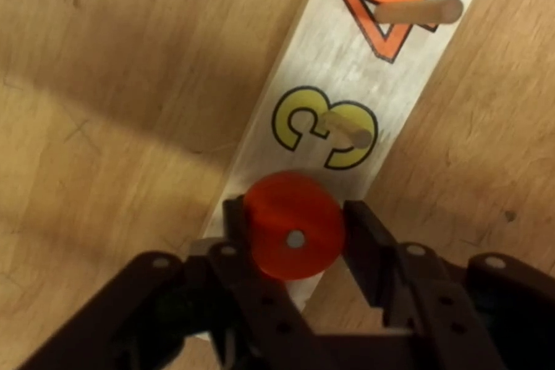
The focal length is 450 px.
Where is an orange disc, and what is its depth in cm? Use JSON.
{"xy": [295, 216], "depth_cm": 15.7}
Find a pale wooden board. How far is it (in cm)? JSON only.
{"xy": [327, 62], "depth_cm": 16.3}
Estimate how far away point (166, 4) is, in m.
0.165
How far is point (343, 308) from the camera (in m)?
0.209
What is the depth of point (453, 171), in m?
0.191
